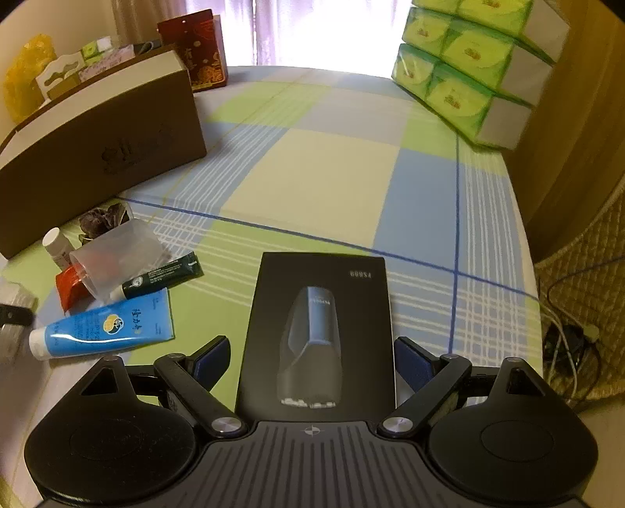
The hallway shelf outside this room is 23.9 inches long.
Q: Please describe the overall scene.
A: A black gripper extends over a table covered with a blue, green and cream checked cloth. Tubes, a translucent cup and other small items lie on the left near a long brown box, while green packages are stacked at the far right. Light enters through curtains in the background.
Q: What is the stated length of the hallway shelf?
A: 23.9 inches
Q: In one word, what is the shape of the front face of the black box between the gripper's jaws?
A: Rectangular
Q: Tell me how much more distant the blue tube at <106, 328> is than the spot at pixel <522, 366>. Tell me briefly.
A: 0.113 m farther.
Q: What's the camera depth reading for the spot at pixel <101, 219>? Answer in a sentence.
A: It's 0.222 m away.
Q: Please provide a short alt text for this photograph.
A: A robotic gripper faces a table with a checked cloth and assorted household items.
